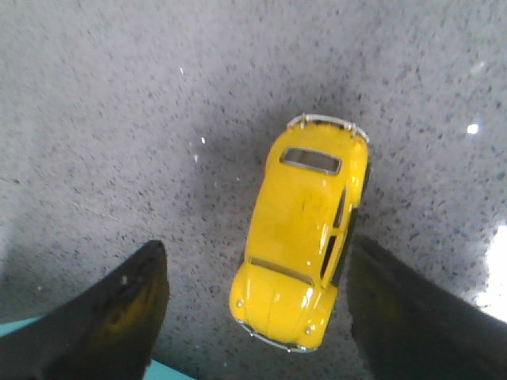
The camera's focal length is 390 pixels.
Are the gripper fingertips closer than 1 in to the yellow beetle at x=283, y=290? No.
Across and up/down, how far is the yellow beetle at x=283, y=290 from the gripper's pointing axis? Right: 0.6 in, down: 1.4 in.
